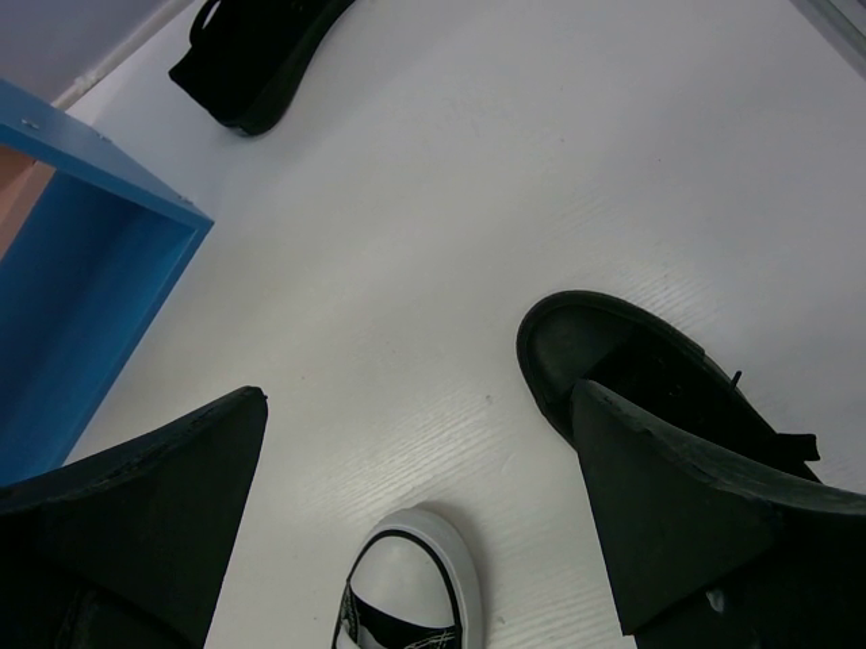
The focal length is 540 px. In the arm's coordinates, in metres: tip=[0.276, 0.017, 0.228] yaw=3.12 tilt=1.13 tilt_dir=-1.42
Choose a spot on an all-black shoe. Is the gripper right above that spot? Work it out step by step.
All-black shoe: at (636, 367)
Where the gripper would land: (538, 424)
Offset right in the image: about 0.059 m
Offset up in the image: about 0.027 m
Image right, in the arm's axes = (cos(yaw), sin(yaw)) = (cos(3.12), sin(3.12)) = (-1.000, 0.022)
Image up, in the arm's axes = (-sin(yaw), cos(yaw)) = (-0.022, -1.000)
Move = offset right * image right + offset up * image up = 0.059 * (-1.000, 0.022) + 0.027 * (-0.022, -1.000) = (-0.060, -0.026) m
Goal = tip + move = (0.276, 0.017) + (-0.060, -0.026) = (0.216, -0.009) m
Length of the move = sqrt((-0.060)^2 + (-0.026)^2) = 0.065 m
Lined up (within 0.02 m)? 0.065 >= 0.02, so no
